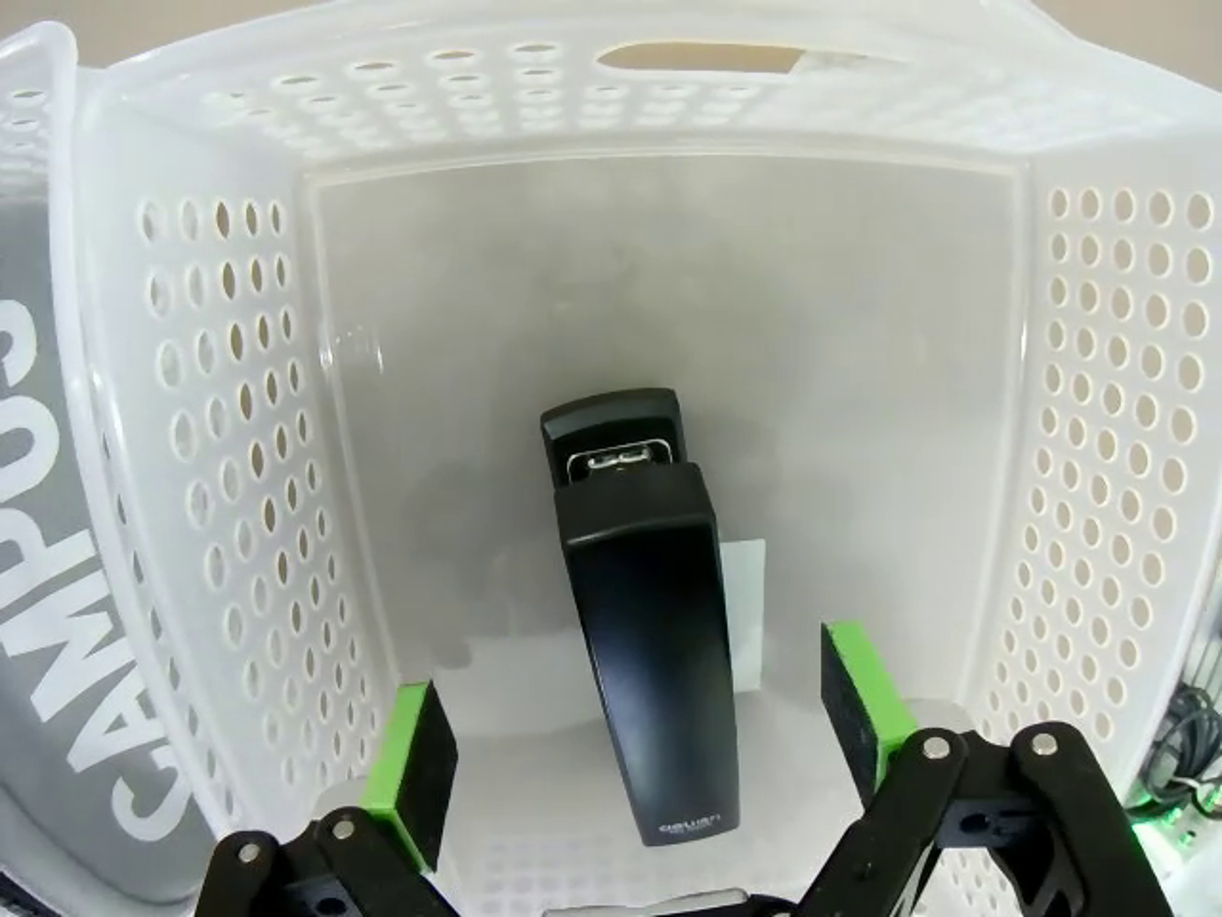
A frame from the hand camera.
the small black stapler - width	2.9cm
